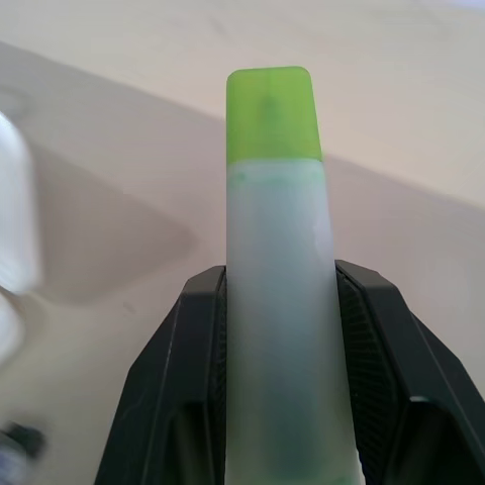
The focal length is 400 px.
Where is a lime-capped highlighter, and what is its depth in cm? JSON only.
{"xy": [289, 411], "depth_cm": 7.6}
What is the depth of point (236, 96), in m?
0.106
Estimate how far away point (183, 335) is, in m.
0.066
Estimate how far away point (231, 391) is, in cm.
7.9
